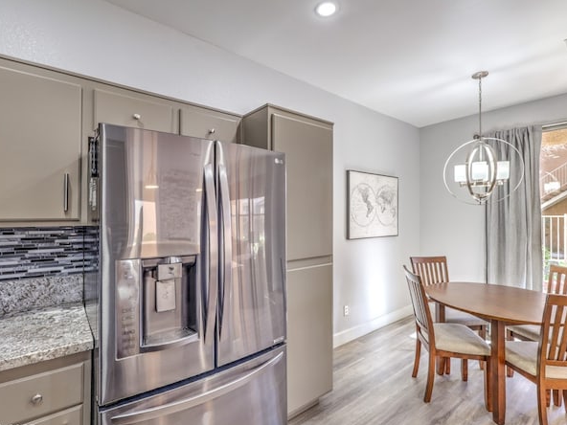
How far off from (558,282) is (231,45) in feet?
11.1

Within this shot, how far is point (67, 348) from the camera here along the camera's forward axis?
1.23 meters

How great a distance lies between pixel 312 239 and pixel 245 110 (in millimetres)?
1227

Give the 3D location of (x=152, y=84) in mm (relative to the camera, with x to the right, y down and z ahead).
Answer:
(-884, -864, 2066)

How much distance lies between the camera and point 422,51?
2.46m

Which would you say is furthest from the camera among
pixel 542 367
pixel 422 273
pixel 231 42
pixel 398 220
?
pixel 398 220

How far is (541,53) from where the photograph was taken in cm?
248

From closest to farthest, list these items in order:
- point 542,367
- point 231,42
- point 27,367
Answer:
point 27,367
point 542,367
point 231,42

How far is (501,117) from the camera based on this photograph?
3.73m

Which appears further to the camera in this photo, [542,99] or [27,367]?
[542,99]

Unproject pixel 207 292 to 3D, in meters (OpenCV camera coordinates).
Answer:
(-0.37, 0.38, 1.46)

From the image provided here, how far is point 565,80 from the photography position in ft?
9.78

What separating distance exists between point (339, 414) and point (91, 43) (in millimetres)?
2957

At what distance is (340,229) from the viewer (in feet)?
11.1

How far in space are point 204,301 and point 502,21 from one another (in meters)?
2.59

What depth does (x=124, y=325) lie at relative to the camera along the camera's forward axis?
124 centimetres

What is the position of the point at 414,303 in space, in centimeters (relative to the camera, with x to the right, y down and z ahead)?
(109, 76, 255)

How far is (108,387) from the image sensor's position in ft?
3.98

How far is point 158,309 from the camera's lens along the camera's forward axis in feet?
4.42

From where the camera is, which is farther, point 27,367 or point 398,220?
point 398,220

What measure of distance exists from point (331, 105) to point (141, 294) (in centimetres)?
275

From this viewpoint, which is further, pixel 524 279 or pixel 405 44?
pixel 524 279

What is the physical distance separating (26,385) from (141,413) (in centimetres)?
44
